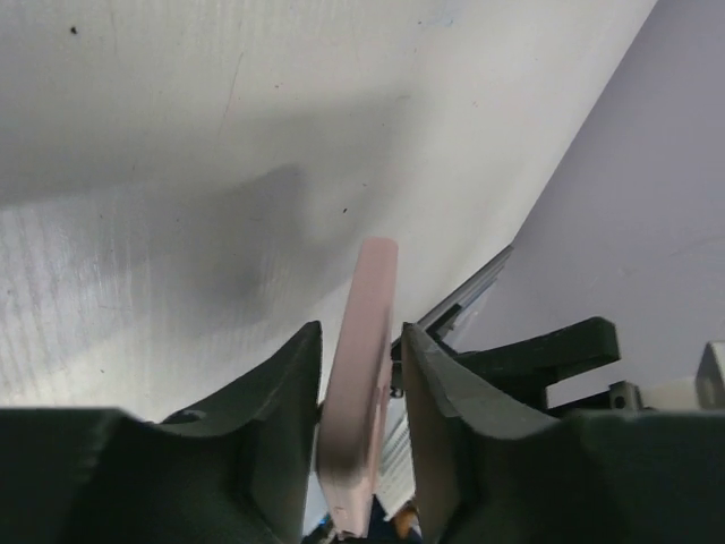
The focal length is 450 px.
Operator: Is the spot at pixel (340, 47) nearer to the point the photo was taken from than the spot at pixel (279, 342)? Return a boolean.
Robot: true
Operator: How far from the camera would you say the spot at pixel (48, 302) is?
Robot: 11.3 centimeters
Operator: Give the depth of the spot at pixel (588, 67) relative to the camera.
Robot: 42.8 centimeters
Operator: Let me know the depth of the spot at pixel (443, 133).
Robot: 24.8 centimeters
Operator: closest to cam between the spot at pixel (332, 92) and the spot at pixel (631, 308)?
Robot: the spot at pixel (332, 92)
